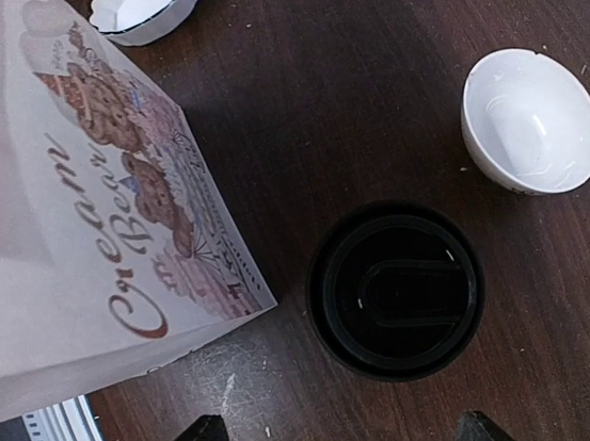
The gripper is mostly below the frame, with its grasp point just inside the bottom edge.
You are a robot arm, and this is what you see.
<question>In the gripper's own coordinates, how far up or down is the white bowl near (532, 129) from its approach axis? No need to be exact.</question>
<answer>3 inches up</answer>
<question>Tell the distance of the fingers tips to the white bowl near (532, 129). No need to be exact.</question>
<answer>11 inches</answer>
